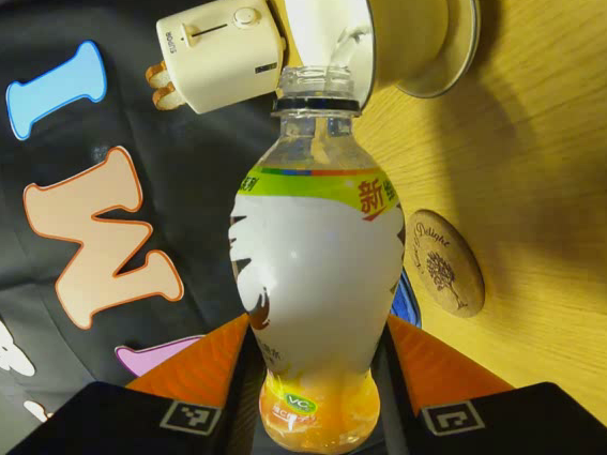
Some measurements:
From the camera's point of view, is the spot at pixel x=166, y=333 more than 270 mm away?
yes

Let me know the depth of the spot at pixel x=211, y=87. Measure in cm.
It's roughly 42.9 cm from the lens.

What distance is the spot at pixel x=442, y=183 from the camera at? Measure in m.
Its depth is about 0.203 m.

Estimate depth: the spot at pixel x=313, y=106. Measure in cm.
Around 9.1 cm.

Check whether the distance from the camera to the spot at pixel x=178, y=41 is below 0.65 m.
yes

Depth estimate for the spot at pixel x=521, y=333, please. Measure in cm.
Maybe 17.8 cm.

